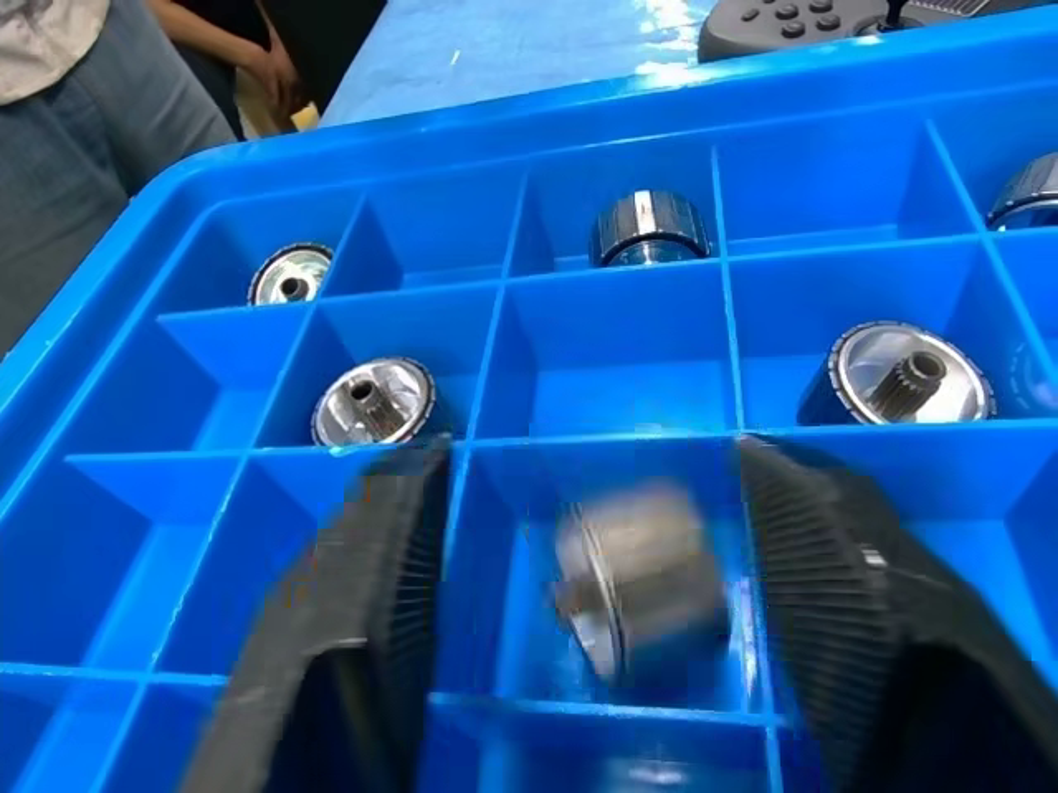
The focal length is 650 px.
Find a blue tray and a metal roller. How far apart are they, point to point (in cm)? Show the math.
Blue tray: pixel (167, 483), depth ≈ 15.6 cm
Metal roller: pixel (652, 227), depth ≈ 15.5 cm
Offset in the image plane ≈ 13.2 cm
Depth offset = 15.6 - 15.5 = 0.1 cm
Distance = √(offset in the image plane² + depth offset²) = √(13.2² + 0.1²) = 13.2 cm
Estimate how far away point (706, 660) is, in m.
0.118
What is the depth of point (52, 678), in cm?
12.2
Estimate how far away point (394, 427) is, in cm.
14.8
